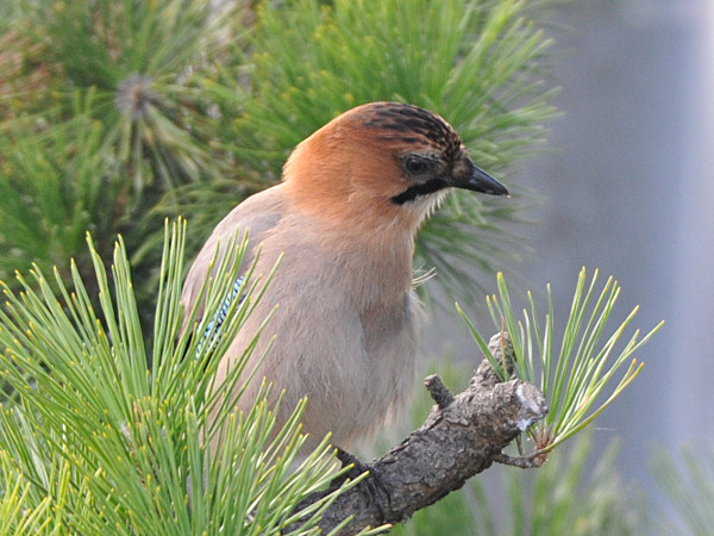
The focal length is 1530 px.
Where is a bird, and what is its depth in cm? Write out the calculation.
Location: (340, 268)
Edge pixels: (283, 423), (393, 104)
Apparent size = √((393 - 283)² + (423 - 104)²) = 337 px
Actual size ≈ 10.8 cm
Distance = focal length · actual size / apparent size = 1530 · 10.8 / 337 = 49.0 cm
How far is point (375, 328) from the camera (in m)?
0.49
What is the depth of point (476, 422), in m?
0.39
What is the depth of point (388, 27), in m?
0.48
